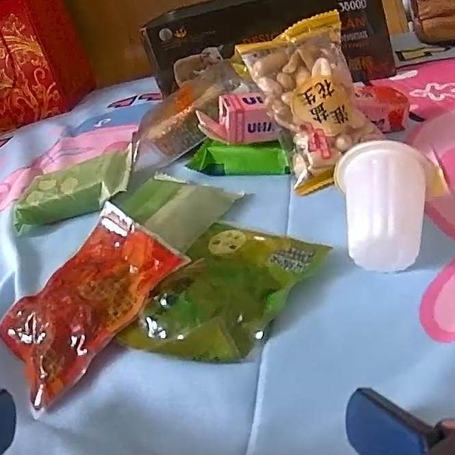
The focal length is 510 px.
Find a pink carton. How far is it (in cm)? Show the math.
Pixel: (247, 124)
Edges: (199, 124), (268, 114)
Size in pixels = sqrt((268 - 199)^2 + (124 - 114)^2) = 70 px
Actual size: about 3.9 cm
Depth = focal length * actual size / size in pixels = 510 * 3.9 / 70 = 28.4 cm
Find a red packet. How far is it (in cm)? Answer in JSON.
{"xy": [89, 299], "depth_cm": 22.0}
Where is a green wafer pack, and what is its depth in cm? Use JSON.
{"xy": [69, 189], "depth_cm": 30.8}
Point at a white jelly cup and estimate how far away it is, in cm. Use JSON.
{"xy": [384, 210], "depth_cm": 18.9}
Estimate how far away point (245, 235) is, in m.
0.242
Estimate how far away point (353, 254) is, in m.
0.200
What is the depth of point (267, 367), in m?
0.182
